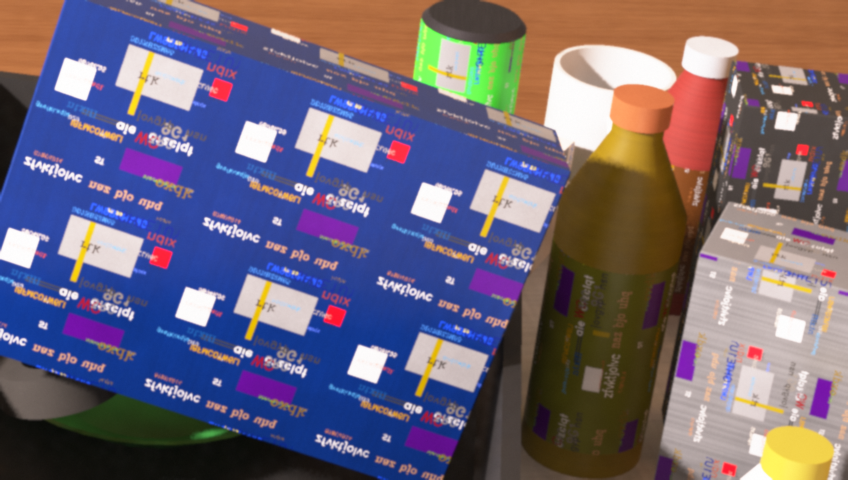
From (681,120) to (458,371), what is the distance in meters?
0.328

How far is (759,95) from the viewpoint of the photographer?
3.366 ft

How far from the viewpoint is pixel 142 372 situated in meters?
0.932

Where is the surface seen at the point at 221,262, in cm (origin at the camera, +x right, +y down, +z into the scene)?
(-8.8, 1.0, 91.6)

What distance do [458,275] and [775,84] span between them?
21.8 cm

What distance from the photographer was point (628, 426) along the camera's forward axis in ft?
3.550

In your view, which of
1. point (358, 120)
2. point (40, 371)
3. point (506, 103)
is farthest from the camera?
point (506, 103)

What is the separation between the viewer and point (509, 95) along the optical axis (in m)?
1.320

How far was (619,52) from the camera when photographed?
1.358m

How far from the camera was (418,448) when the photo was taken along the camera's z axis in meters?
0.949

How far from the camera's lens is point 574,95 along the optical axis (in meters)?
1.304

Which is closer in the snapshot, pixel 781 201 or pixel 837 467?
pixel 837 467

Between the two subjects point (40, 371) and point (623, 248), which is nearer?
point (40, 371)

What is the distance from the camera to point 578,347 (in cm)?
105.8

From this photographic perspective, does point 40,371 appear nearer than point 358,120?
No

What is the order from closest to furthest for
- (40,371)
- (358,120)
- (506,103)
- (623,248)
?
(358,120) < (40,371) < (623,248) < (506,103)

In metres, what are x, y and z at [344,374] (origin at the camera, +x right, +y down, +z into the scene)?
(-0.035, 0.060, 0.936)

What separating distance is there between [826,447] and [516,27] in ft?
1.509

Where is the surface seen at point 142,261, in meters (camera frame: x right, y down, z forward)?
(-0.122, 0.009, 0.915)

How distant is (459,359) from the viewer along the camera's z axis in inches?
36.84

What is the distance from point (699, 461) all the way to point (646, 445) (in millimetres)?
135

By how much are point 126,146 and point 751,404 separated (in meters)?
0.308

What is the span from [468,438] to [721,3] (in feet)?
10.018
